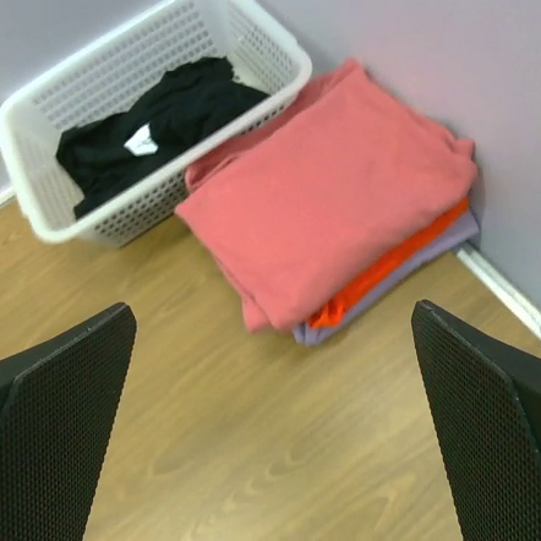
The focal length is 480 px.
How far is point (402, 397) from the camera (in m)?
0.443
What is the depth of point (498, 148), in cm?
40.8
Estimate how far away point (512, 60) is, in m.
0.335
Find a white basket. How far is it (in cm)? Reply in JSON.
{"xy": [102, 75], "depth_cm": 64.6}
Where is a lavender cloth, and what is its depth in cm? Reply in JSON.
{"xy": [453, 235], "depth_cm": 49.1}
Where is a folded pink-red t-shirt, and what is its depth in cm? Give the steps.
Pixel: (333, 190)
Endpoints: (218, 263), (427, 117)
Size in the image = sqrt((427 - 218)^2 + (263 - 117)^2) = 255 px
Physical size: about 25.3 cm
Depth = focal length * physical size / size in the image = 480 * 25.3 / 255 = 47.6 cm
